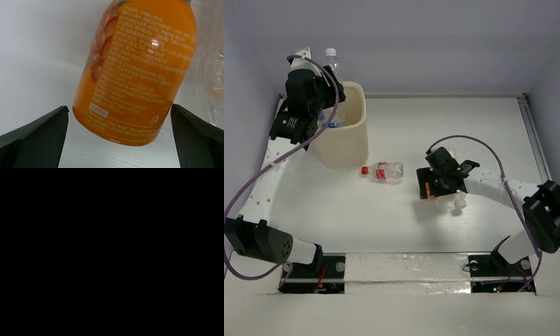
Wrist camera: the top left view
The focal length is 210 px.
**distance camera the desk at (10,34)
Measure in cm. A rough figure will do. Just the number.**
19

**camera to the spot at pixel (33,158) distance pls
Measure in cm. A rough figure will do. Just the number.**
10

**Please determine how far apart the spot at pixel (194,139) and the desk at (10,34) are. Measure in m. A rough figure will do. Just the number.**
0.18

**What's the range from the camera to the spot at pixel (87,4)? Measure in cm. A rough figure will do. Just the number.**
17

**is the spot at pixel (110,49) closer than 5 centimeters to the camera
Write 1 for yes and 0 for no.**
0

